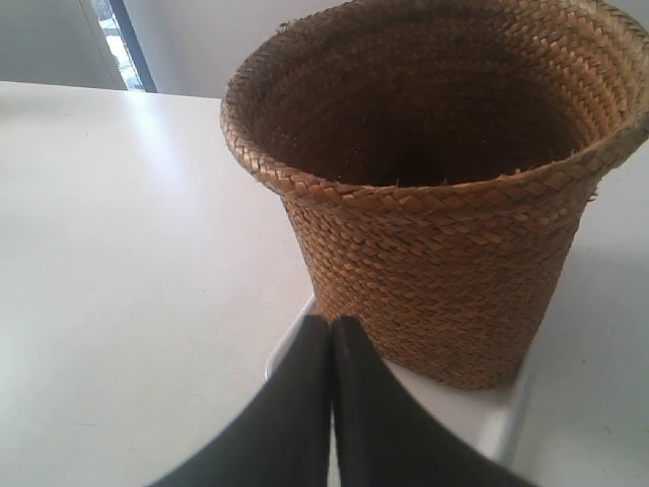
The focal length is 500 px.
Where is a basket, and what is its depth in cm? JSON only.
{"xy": [436, 194], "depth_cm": 21.5}
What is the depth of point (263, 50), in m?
0.364
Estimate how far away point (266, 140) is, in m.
0.355
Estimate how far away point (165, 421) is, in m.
0.404
